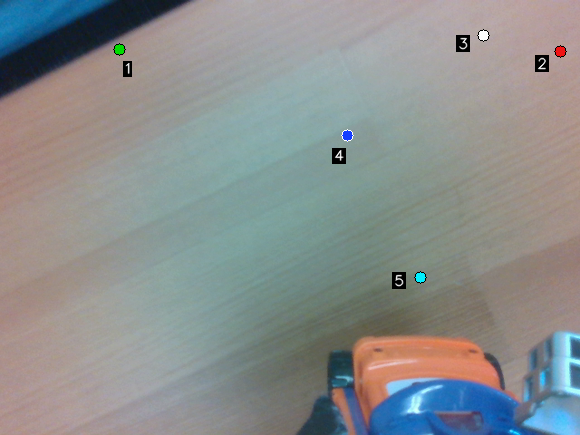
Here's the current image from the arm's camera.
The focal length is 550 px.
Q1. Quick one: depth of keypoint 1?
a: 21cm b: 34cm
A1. a

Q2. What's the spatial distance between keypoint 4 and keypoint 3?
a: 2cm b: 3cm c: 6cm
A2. c

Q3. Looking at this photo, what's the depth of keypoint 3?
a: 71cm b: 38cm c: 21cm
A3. c

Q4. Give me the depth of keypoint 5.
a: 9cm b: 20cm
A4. b

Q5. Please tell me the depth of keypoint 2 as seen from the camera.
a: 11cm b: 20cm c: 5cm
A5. b

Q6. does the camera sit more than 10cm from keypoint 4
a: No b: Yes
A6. b

